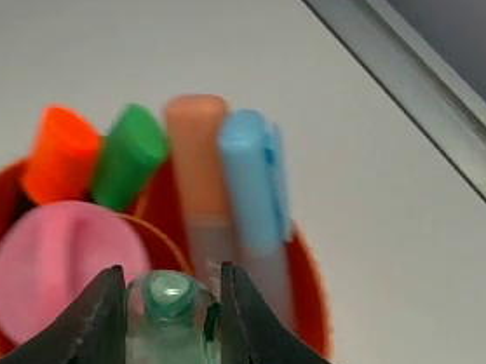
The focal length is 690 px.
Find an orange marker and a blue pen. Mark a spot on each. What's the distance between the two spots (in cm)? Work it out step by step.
Orange marker: pixel (58, 173), depth ≈ 24.0 cm
Blue pen: pixel (251, 147), depth ≈ 20.6 cm
Gap in the image plane ≈ 6.5 cm
Depth gap = 24.0 − 20.6 = 3.4 cm
Distance = √(gap in the image plane² + depth gap²) = √(6.5² + 3.4²) = 7.3 cm
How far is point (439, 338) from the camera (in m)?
0.314
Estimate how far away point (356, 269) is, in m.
0.331
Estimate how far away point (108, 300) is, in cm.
12.3
